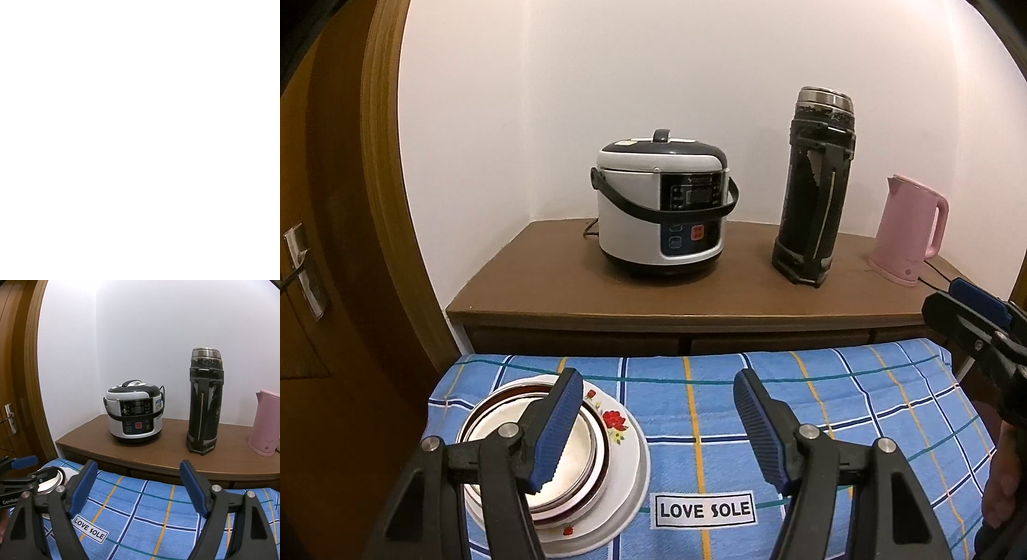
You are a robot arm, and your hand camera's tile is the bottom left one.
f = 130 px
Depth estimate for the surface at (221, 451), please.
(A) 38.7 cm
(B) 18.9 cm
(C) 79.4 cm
(A)
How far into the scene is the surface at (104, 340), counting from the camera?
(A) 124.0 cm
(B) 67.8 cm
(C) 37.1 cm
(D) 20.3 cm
(B)
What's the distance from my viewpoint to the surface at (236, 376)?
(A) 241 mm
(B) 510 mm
(B)
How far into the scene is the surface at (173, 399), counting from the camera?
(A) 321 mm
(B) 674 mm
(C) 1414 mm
(B)
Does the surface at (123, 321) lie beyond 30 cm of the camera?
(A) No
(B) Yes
(B)
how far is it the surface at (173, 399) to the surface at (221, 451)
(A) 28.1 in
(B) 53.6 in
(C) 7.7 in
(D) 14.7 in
(D)
